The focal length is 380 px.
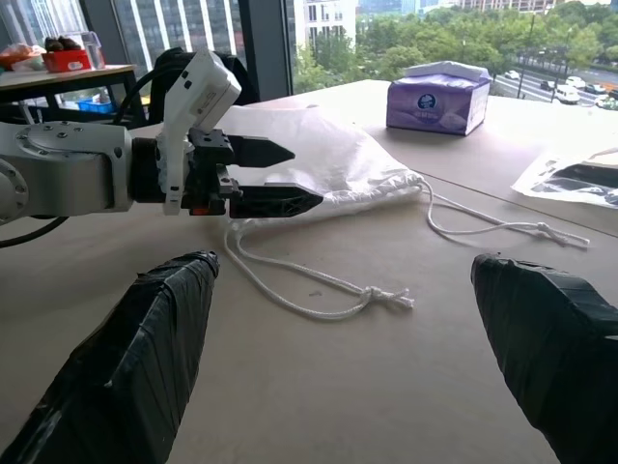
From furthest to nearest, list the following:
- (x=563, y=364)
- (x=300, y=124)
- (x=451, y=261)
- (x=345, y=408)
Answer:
(x=300, y=124)
(x=451, y=261)
(x=345, y=408)
(x=563, y=364)

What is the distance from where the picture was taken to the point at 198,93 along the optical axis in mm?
236

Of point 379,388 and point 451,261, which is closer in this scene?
point 379,388

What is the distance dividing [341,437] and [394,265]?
134mm

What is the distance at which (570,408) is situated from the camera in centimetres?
6.5

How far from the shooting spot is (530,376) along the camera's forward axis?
7.5 centimetres

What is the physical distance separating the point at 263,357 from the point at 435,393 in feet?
0.290

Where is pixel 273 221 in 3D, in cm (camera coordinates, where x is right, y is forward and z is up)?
(-2.7, 33.2, 0.9)

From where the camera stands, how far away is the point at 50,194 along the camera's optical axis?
0.236m

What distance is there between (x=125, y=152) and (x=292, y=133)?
23.6 cm

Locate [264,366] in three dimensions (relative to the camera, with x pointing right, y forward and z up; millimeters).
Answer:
(-21, 199, -71)

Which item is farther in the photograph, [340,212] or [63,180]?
[340,212]

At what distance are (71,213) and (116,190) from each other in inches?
1.23

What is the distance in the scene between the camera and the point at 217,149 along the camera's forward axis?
0.263 m

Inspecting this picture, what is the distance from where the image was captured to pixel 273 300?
245 millimetres

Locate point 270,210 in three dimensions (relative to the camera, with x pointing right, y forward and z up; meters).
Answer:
(-0.026, 0.297, 0.017)

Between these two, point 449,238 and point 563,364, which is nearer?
point 563,364

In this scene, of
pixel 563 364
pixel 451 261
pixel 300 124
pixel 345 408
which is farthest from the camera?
pixel 300 124

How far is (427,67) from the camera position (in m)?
0.569

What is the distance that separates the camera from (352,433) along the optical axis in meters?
0.164

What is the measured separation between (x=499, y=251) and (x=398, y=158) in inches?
8.34

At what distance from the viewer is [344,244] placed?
30.0cm

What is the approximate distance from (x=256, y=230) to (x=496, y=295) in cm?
24.8
